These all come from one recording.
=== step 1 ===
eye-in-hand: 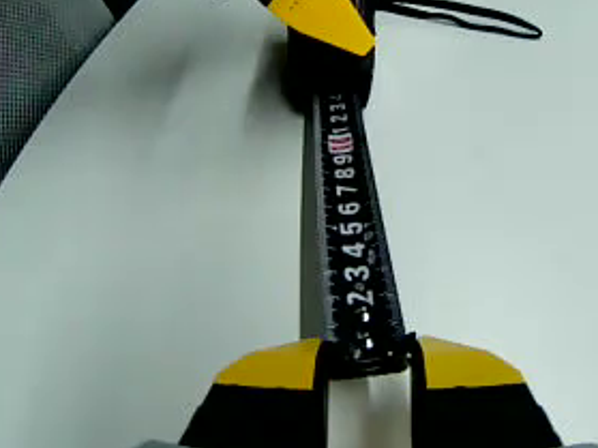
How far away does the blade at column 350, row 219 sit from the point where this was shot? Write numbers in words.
Sixteen centimetres

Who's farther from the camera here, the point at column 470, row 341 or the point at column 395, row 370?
The point at column 470, row 341

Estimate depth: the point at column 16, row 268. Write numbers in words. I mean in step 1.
Eighteen centimetres

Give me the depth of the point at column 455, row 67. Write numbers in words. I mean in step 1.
Twenty-six centimetres

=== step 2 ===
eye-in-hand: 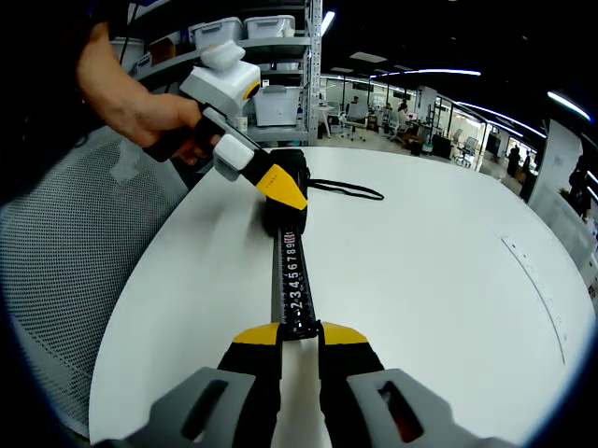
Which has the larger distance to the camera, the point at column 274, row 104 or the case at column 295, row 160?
The point at column 274, row 104

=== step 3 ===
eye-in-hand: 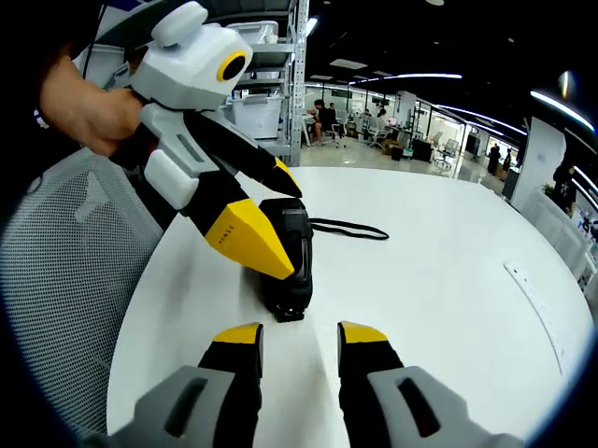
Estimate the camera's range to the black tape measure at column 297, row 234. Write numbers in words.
Fifteen centimetres

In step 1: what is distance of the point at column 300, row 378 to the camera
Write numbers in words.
Nine centimetres

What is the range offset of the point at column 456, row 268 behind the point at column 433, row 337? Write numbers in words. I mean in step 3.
Eight centimetres

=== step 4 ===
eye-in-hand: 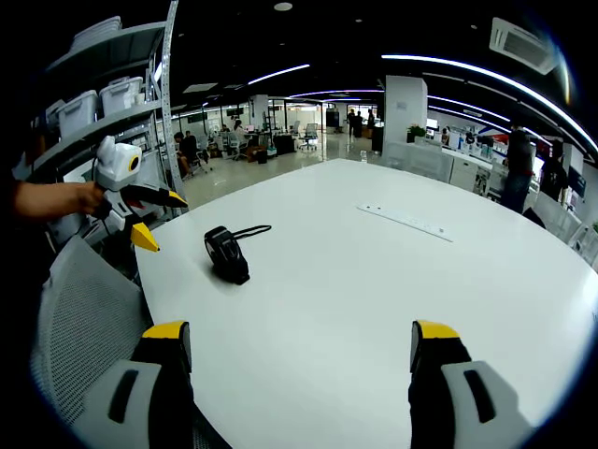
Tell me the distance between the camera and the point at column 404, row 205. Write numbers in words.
Fifty-seven centimetres

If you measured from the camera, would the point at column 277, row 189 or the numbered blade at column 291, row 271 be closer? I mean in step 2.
The numbered blade at column 291, row 271

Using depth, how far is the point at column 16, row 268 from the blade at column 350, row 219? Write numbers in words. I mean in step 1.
Fifteen centimetres

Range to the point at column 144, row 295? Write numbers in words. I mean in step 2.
Fourteen centimetres

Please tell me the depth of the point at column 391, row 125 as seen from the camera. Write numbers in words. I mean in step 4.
Four hundred thirty-one centimetres

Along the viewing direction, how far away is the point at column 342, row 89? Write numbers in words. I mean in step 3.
Four hundred eighty-six centimetres

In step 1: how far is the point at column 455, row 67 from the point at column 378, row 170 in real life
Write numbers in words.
Eleven centimetres

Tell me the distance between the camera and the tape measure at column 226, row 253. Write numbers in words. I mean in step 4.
Thirty-one centimetres

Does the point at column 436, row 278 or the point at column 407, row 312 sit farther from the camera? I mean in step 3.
The point at column 436, row 278

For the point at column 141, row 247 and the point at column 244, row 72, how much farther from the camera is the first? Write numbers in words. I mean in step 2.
Eight centimetres

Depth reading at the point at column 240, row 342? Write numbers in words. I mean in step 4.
Twenty-three centimetres

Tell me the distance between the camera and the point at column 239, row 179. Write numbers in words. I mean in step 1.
Twenty-one centimetres

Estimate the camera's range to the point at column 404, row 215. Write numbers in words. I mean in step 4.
Fifty-two centimetres

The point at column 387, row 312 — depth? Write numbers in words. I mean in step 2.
Fifteen centimetres

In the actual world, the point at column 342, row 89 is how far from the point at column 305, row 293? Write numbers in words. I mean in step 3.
Six hundred fifty-four centimetres

